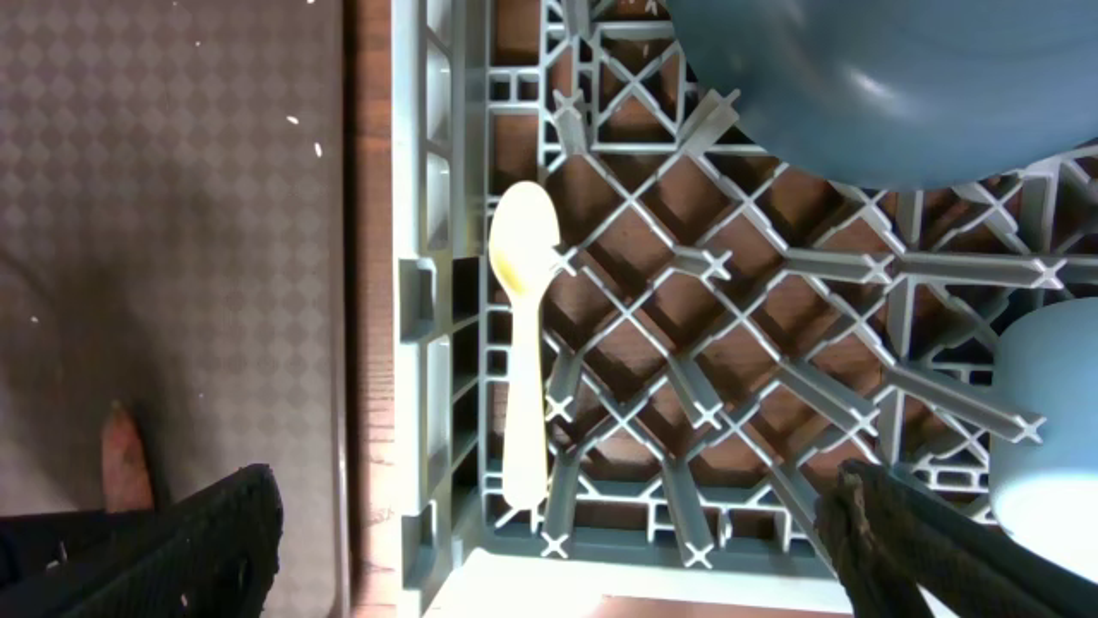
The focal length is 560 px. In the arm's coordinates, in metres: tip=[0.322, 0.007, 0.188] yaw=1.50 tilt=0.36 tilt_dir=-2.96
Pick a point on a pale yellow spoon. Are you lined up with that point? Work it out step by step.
Pale yellow spoon: pixel (522, 344)
Spot straight below the gripper: (579, 351)
Gap right in the image ≈ -0.026 m
Gap up in the image ≈ 0.003 m
Image right, in the arm's axes = (cos(yaw), sin(yaw)) = (cos(1.50), sin(1.50)) = (0.071, 0.997)
Image up, in the arm's axes = (-sin(yaw), cos(yaw)) = (-0.997, 0.071)
Move = gap right * image right + gap up * image up = -0.026 * (0.071, 0.997) + 0.003 * (-0.997, 0.071) = (-0.005, -0.026) m
Target = tip + move = (0.322, 0.007) + (-0.005, -0.026) = (0.317, -0.019) m
Distance to move = sqrt((-0.005)^2 + (-0.026)^2) = 0.026 m
Lined up (within 0.02 m)? 0.026 >= 0.02, so no
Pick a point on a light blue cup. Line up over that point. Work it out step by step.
Light blue cup: pixel (1055, 412)
Spot straight below the gripper: (579, 351)
Gap right in the image ≈ 0.165 m
Gap up in the image ≈ -0.008 m
Image right, in the arm's axes = (cos(yaw), sin(yaw)) = (cos(1.50), sin(1.50)) = (0.071, 0.997)
Image up, in the arm's axes = (-sin(yaw), cos(yaw)) = (-0.997, 0.071)
Move = gap right * image right + gap up * image up = 0.165 * (0.071, 0.997) + (-0.008) * (-0.997, 0.071) = (0.020, 0.164) m
Target = tip + move = (0.322, 0.007) + (0.020, 0.164) = (0.342, 0.171) m
Distance to move = sqrt(0.020^2 + 0.164^2) = 0.165 m
Lined up to begin with (within 0.02 m)? 0.165 >= 0.02, so no
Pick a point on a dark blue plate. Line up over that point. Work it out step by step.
Dark blue plate: pixel (858, 86)
Spot straight below the gripper: (579, 351)
Gap right in the image ≈ 0.090 m
Gap up in the image ≈ 0.098 m
Image right, in the arm's axes = (cos(yaw), sin(yaw)) = (cos(1.50), sin(1.50)) = (0.071, 0.997)
Image up, in the arm's axes = (-sin(yaw), cos(yaw)) = (-0.997, 0.071)
Move = gap right * image right + gap up * image up = 0.090 * (0.071, 0.997) + 0.098 * (-0.997, 0.071) = (-0.091, 0.097) m
Target = tip + move = (0.322, 0.007) + (-0.091, 0.097) = (0.231, 0.104) m
Distance to move = sqrt((-0.091)^2 + 0.097^2) = 0.133 m
Lined up to begin with (within 0.02 m)? 0.133 >= 0.02, so no
